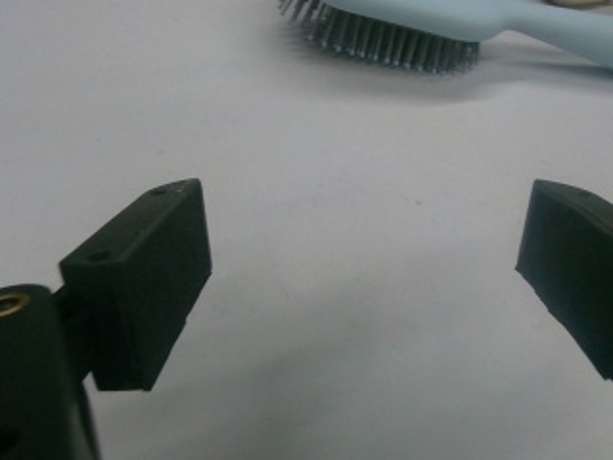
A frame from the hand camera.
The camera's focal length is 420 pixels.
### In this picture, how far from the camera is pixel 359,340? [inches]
5

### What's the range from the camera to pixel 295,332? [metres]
0.13

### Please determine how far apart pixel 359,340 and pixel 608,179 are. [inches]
6

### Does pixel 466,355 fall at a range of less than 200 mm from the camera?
yes

